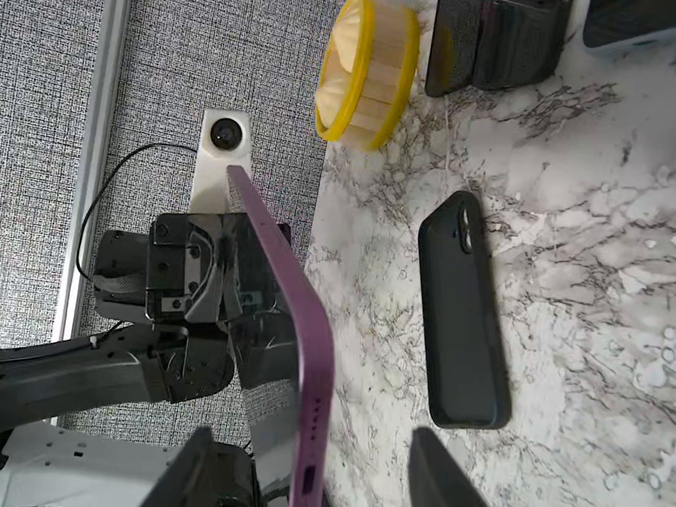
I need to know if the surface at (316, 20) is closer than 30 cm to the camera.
no
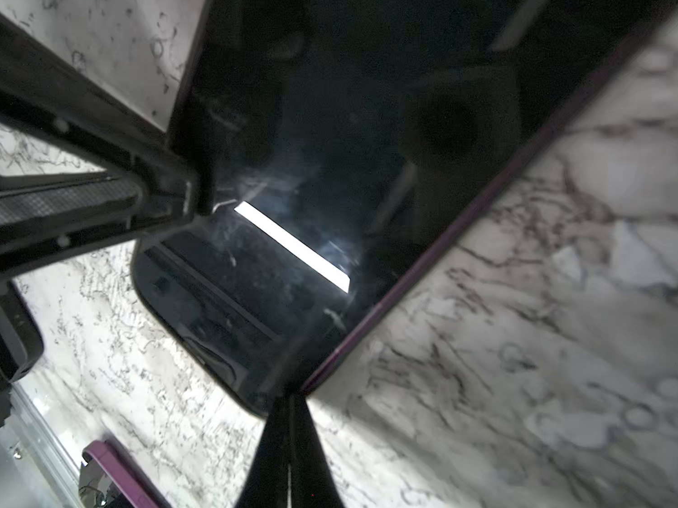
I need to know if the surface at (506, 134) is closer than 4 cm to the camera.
no
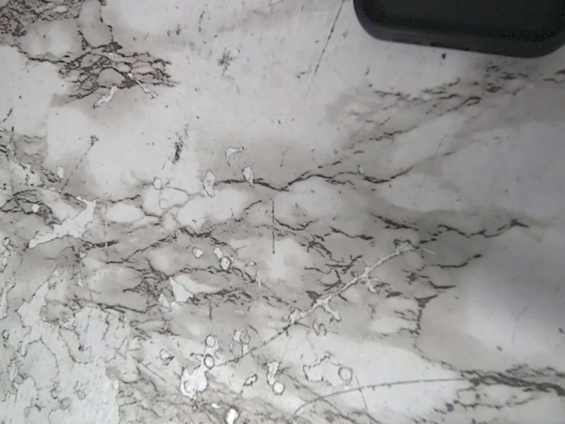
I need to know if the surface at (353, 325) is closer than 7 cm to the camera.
no
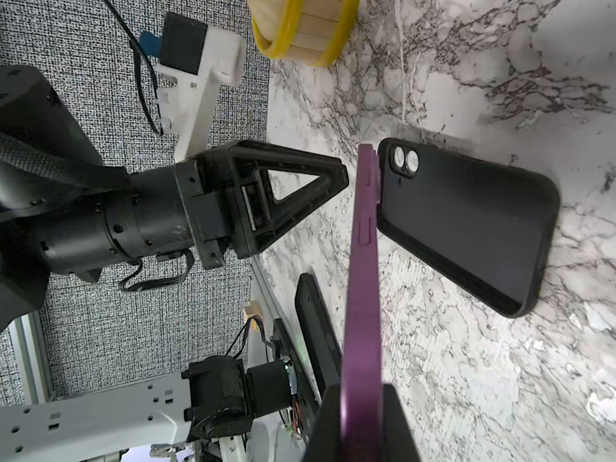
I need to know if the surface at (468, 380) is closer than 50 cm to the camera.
yes
